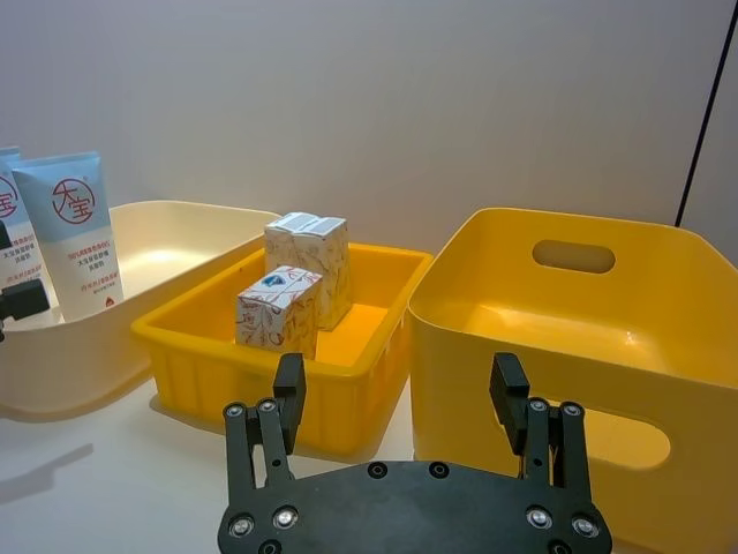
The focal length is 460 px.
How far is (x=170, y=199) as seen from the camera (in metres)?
0.65

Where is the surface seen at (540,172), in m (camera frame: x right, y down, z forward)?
(0.173, -0.107, 0.463)

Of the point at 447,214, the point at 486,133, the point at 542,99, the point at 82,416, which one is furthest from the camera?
the point at 447,214

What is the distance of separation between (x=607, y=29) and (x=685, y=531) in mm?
394

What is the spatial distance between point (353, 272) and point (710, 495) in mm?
360

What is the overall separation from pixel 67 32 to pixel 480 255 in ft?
2.07

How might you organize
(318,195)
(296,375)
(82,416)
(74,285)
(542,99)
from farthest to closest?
(318,195) > (542,99) > (74,285) > (82,416) > (296,375)

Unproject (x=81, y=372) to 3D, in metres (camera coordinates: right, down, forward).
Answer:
(-0.211, 0.069, 0.327)

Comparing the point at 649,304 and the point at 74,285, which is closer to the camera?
the point at 74,285

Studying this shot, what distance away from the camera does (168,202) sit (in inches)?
25.19

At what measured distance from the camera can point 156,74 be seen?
58.6 centimetres

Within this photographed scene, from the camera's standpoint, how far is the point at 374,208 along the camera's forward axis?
0.54 m

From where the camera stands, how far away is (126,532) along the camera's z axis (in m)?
0.25

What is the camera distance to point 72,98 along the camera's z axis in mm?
651

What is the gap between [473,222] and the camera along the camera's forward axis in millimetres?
452

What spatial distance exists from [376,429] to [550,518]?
9.07 inches

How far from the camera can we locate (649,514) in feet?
0.77

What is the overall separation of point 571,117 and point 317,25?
284mm

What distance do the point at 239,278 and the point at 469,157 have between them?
10.60 inches

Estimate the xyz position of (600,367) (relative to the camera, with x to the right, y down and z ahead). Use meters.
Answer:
(0.105, 0.041, 0.206)

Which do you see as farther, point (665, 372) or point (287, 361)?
point (665, 372)

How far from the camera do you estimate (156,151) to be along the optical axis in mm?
629

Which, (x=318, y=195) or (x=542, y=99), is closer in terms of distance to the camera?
(x=542, y=99)
